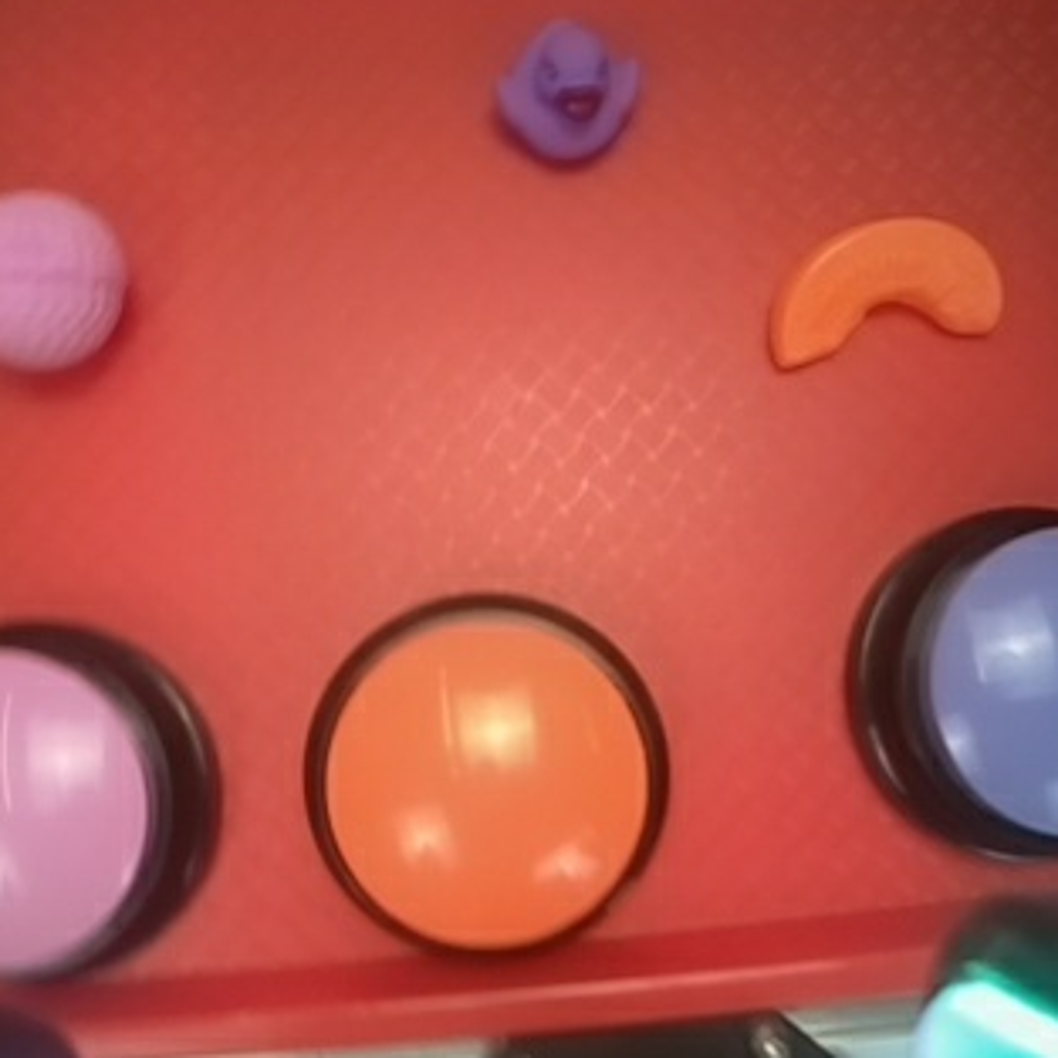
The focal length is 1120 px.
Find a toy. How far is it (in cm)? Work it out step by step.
Pixel: (562, 99)
Endpoints: (530, 146), (607, 47)
Size in the image = sqrt((607 - 530)^2 + (146 - 47)^2) = 125 px
Real size: about 3.0 cm
Distance from the camera = focal length * real size / size in the image = 1120 * 3.0 / 125 = 26.9 cm
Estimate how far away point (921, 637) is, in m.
0.26
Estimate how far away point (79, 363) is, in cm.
28.8
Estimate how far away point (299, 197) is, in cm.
29.2
